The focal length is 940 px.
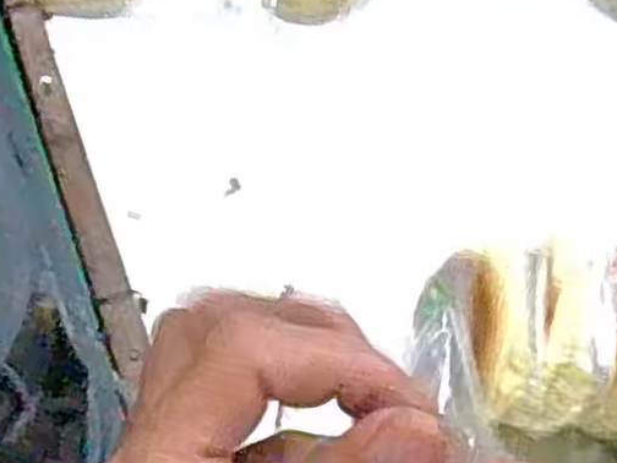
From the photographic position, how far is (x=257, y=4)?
597mm

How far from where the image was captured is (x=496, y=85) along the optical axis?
580mm

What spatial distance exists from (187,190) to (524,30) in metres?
0.234

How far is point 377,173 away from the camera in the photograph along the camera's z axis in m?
0.548

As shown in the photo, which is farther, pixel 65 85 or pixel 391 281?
pixel 65 85

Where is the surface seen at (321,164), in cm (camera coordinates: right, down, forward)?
(0.7, -3.8, 54.9)

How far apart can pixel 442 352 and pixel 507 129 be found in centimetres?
18.0

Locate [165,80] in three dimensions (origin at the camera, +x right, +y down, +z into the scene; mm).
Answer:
(-86, -90, 574)

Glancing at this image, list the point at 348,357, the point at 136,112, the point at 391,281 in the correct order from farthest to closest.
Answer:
the point at 136,112, the point at 391,281, the point at 348,357

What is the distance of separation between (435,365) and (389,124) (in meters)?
0.177

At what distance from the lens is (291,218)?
0.529m

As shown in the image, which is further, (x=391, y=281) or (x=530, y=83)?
(x=530, y=83)

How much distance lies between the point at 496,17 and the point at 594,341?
259 mm

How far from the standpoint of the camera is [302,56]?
58.4 cm

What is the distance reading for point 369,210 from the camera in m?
0.533

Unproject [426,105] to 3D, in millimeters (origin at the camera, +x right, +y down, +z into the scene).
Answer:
(71, -74, 574)

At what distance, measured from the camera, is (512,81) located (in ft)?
1.908

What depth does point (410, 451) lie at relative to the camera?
0.186 meters

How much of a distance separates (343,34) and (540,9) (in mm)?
126

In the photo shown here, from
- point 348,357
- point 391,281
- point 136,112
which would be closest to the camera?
point 348,357

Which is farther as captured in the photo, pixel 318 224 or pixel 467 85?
pixel 467 85

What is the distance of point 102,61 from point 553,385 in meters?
0.331

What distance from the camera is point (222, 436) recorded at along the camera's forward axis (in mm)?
186
